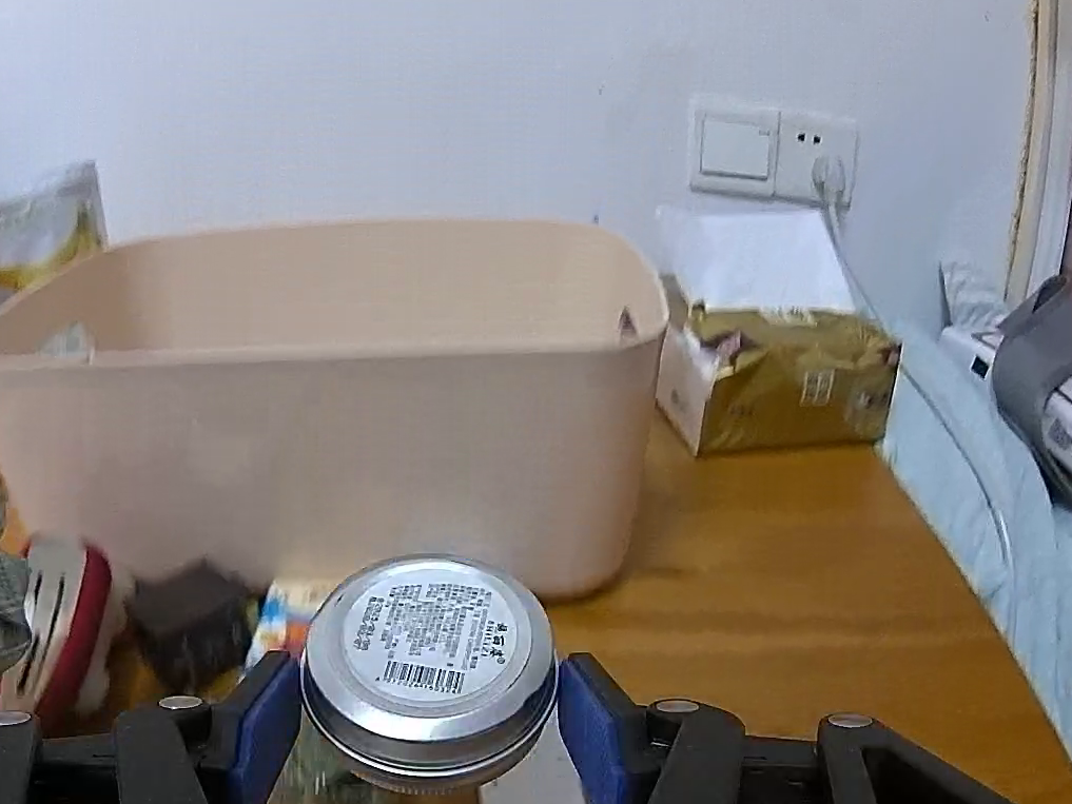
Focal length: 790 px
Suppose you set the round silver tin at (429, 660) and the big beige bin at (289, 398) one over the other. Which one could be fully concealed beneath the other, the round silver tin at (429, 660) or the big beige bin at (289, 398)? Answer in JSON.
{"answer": "the round silver tin"}
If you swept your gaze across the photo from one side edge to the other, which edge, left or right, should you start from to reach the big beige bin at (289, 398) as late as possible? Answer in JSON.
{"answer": "right"}
